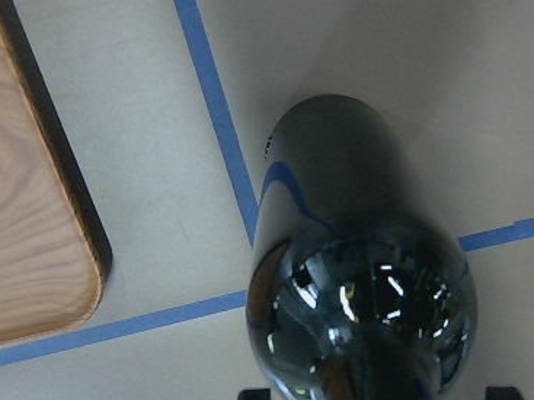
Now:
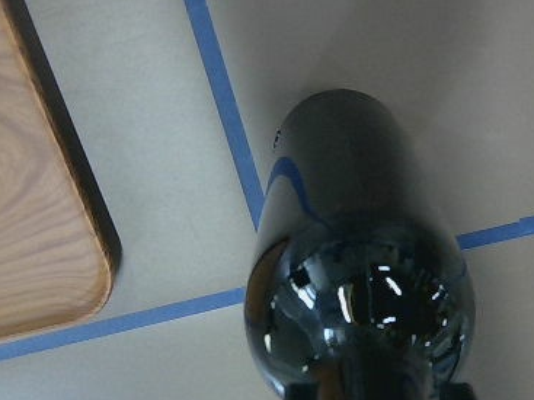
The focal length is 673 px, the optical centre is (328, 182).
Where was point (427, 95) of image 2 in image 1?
[420, 97]
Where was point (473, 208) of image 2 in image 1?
[467, 212]
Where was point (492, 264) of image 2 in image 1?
[490, 266]
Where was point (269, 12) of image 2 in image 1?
[261, 14]
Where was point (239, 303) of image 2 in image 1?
[233, 307]
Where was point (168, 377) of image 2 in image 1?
[159, 384]
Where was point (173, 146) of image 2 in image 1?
[164, 149]
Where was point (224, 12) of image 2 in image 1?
[215, 14]
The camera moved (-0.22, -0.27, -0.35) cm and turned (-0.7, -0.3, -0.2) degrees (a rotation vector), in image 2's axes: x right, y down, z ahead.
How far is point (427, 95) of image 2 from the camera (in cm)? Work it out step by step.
In image 1: (420, 97)
Lens distortion: small
With the camera's turn undone = (420, 97) rotated by (0.7, 0.3, 0.2) degrees = (424, 89)
Disparity in y = 89 - 95 = -6 px, too small to triangulate
Estimated depth ≈ 35.4 cm
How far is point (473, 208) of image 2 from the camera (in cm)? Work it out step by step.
In image 1: (467, 212)
Lens distortion: small
With the camera's turn undone = (467, 212) rotated by (0.7, 0.3, 0.2) degrees = (471, 204)
Disparity in y = 204 - 208 = -4 px, too small to triangulate
Estimated depth ≈ 38.1 cm
